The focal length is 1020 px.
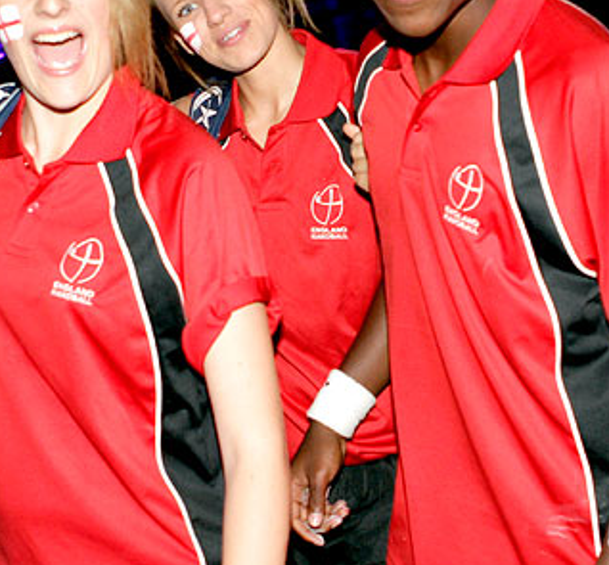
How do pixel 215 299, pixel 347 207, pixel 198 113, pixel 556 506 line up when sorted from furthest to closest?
pixel 198 113, pixel 347 207, pixel 556 506, pixel 215 299

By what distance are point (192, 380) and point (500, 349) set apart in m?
0.58

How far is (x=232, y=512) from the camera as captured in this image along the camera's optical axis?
1607 mm

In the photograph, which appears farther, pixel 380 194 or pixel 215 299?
pixel 380 194

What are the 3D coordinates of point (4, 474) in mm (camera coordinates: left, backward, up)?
(547, -1853, -350)

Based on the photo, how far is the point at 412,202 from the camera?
204 centimetres

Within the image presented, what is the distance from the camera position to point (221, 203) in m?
1.69

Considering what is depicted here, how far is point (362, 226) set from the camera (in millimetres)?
2615

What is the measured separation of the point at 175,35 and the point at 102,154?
1412 millimetres

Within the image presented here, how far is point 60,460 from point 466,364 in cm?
79

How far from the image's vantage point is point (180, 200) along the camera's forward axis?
1.71 m

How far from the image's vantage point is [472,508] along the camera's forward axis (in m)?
2.12

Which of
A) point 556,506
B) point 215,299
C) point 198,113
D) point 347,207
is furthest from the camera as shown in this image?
point 198,113

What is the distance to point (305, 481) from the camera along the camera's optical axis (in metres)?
2.44

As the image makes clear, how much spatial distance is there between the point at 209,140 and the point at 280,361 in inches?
42.2

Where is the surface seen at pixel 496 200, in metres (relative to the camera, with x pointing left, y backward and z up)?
(-0.34, -1.86, 0.15)

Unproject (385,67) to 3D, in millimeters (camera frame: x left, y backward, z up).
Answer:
(-183, -2278, 482)

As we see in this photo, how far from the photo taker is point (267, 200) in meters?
2.71

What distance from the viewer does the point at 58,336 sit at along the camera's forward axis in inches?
68.3

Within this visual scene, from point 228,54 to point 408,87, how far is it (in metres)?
0.83

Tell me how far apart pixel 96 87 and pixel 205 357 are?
2.08ft

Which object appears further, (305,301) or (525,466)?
(305,301)

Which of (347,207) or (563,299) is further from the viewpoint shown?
(347,207)
